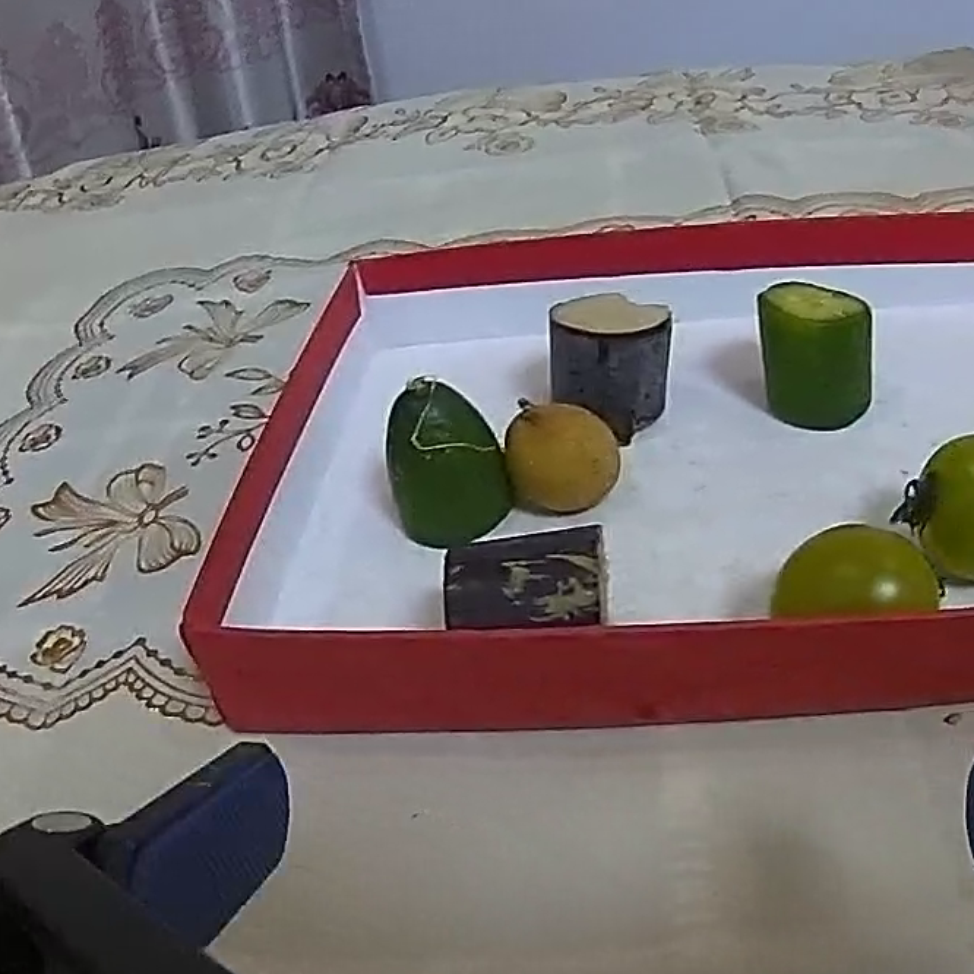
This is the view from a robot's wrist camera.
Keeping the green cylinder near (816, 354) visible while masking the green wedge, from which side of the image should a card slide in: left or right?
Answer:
Left.
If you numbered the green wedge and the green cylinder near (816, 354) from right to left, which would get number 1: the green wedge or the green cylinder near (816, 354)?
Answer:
The green cylinder.
